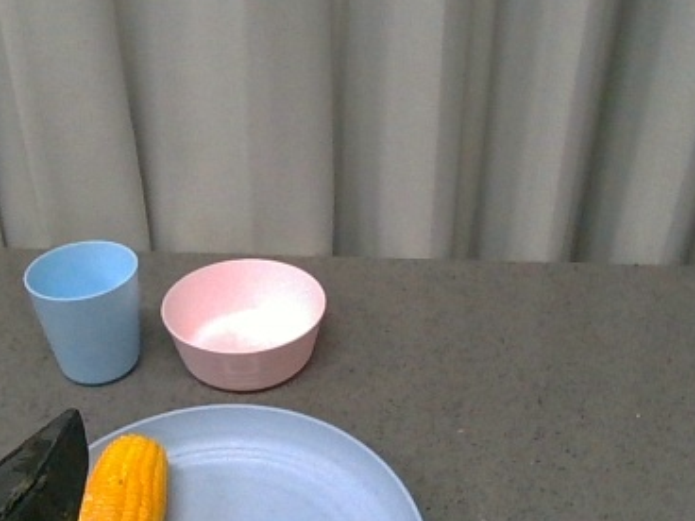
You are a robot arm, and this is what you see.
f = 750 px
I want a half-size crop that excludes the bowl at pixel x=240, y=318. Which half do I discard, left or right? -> Left.
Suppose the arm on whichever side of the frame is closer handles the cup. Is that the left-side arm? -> Yes.
